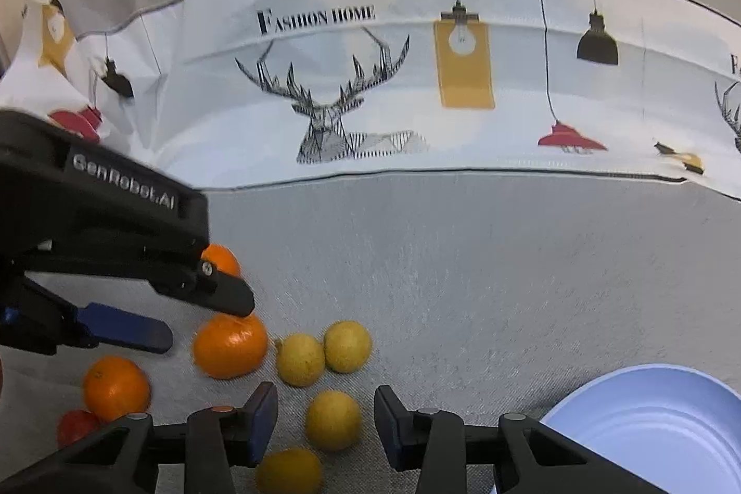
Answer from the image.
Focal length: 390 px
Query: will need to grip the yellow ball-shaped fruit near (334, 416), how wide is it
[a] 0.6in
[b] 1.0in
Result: b
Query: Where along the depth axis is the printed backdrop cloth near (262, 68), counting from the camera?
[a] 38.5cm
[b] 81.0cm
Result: a
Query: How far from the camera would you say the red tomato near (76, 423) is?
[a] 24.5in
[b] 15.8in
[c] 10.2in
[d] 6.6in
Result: d
